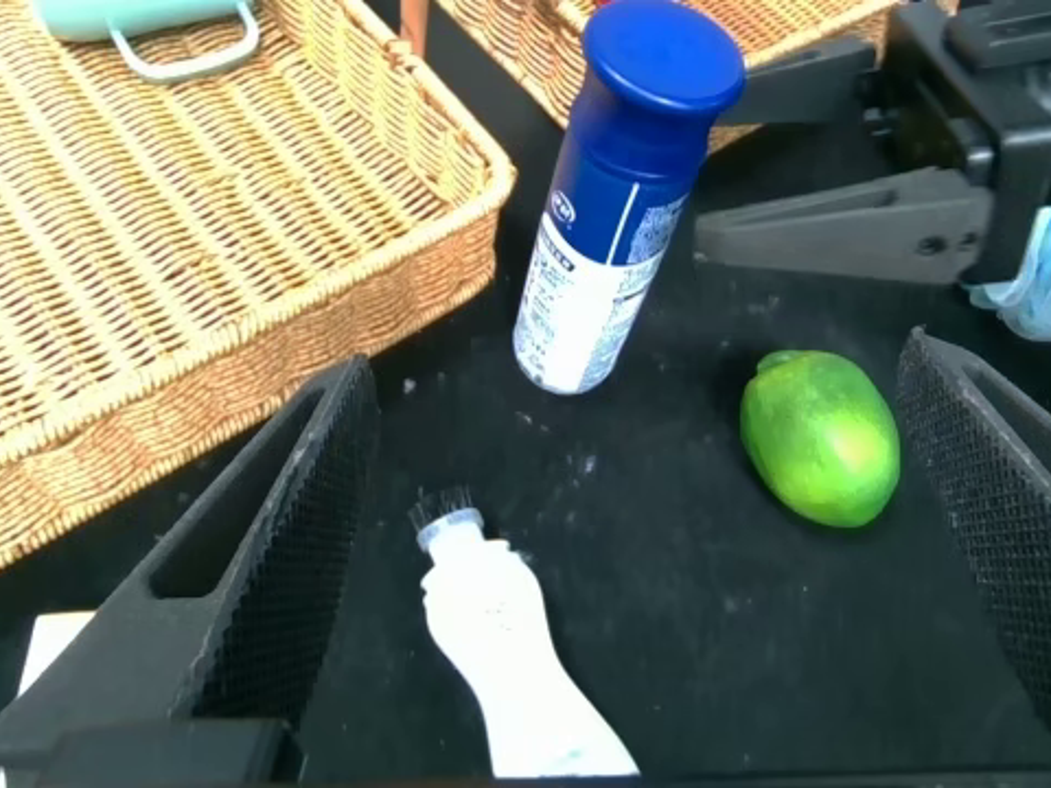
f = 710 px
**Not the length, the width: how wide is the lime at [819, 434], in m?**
0.065 m, roughly.

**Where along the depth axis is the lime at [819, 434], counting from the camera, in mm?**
Somewhere near 294 mm.

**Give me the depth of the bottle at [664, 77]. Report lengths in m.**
Depth: 0.200 m.

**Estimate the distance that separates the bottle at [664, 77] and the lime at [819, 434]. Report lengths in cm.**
My estimate is 16.2 cm.

